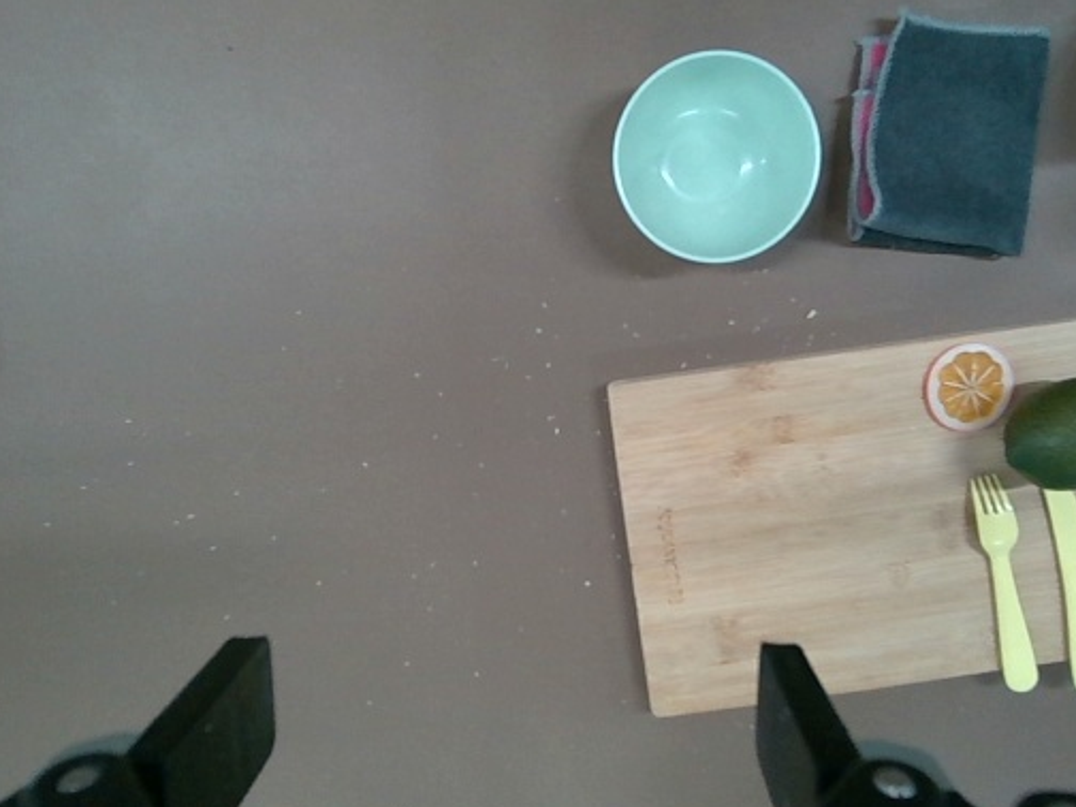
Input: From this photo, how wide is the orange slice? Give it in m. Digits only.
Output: 0.056
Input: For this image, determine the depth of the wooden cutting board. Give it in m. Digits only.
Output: 0.549
